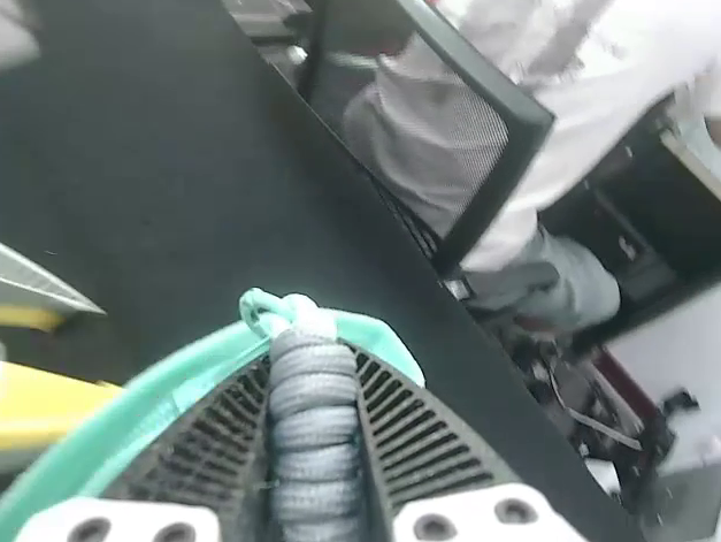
Depth reading at the spot at pixel column 361, row 251? -> about 50.4 centimetres
So is the spot at pixel column 234, row 466 further from the camera than 4 centimetres, would you say? -> yes
The spot at pixel column 142, row 42 or the spot at pixel column 339, row 436, which one's closer? -> the spot at pixel column 339, row 436
Roughly how far is the spot at pixel column 339, row 436 from the spot at pixel column 234, row 466 in the actual scene? -> about 2.2 centimetres
In terms of distance to the camera, which is greater: the spot at pixel column 106, row 100 or the spot at pixel column 254, row 517? -> the spot at pixel column 106, row 100
